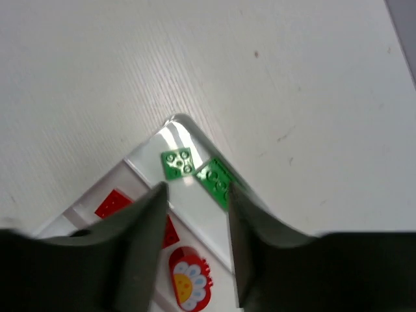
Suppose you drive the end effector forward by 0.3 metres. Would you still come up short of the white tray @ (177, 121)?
Nope.

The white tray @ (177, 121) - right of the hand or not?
Nope.

